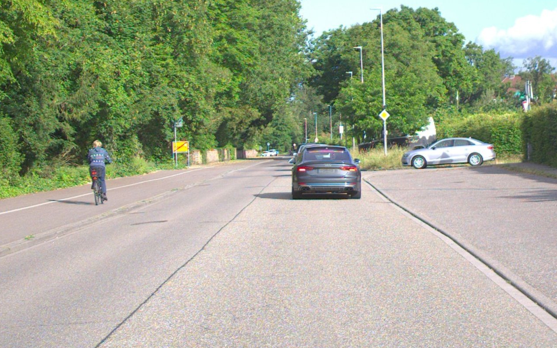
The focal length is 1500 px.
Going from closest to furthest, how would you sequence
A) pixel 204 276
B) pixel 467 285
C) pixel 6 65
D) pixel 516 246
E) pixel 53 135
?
pixel 467 285
pixel 204 276
pixel 516 246
pixel 6 65
pixel 53 135

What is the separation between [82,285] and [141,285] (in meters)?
0.74

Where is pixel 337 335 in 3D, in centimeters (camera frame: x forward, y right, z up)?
(1163, 45, -124)

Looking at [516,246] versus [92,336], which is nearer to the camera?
[92,336]

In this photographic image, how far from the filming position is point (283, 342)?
440 inches

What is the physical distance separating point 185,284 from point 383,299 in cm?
251

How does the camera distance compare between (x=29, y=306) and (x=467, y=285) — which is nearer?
(x=29, y=306)

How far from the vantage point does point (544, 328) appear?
12248 millimetres

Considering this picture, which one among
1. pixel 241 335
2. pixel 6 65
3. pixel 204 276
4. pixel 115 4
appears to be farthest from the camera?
pixel 115 4

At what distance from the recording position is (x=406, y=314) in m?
13.0

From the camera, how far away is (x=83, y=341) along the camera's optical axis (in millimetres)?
11440

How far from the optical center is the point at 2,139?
46.6m

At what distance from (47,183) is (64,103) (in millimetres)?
9244

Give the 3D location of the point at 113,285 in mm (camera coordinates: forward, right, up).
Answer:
(16185, -1773, -1191)

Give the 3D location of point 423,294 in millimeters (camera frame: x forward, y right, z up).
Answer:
(14677, 1414, -1174)

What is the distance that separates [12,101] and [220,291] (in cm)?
3691

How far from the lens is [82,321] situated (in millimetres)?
12816

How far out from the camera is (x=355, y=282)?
1586cm

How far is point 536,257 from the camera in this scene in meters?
18.6

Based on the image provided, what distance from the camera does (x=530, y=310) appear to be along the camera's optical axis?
13.5m

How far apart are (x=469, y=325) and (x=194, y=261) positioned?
7.50m

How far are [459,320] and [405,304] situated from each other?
3.54ft

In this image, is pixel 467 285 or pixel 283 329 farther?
pixel 467 285
